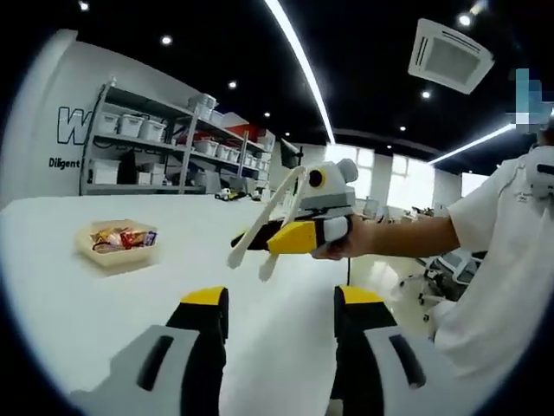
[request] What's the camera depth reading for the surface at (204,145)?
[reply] roughly 8.8 ft
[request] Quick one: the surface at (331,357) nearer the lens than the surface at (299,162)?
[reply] yes
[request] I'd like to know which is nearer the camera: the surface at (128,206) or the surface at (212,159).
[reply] the surface at (128,206)
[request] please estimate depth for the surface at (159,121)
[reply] roughly 7.2 ft
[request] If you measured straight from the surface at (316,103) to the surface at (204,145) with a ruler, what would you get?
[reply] roughly 7.0 ft
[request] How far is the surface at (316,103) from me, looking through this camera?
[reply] roughly 9.9 ft
